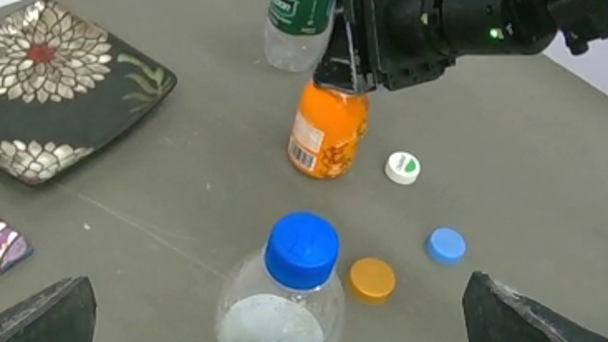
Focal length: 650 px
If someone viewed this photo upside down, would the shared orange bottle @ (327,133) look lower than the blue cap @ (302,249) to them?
yes
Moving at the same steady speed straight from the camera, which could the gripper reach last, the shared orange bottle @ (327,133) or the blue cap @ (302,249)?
the shared orange bottle
